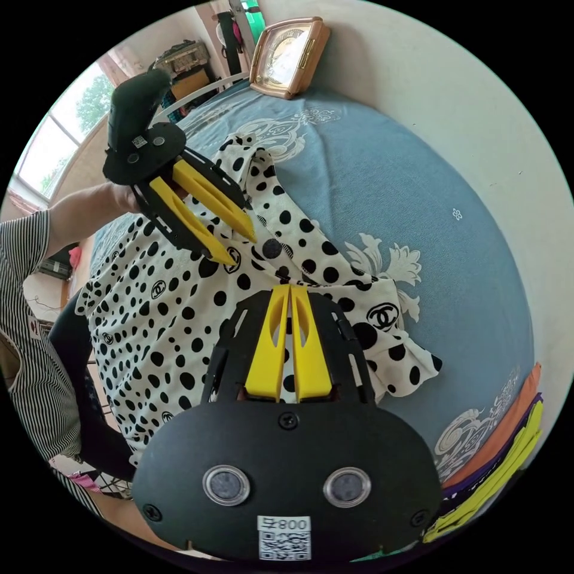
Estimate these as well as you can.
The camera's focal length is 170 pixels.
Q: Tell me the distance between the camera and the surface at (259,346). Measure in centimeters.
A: 7.5 cm.
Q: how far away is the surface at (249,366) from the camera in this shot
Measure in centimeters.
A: 6.7 cm.
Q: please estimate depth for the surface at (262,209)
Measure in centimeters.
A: 23.9 cm.
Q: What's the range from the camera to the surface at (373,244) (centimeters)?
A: 20.3 cm.
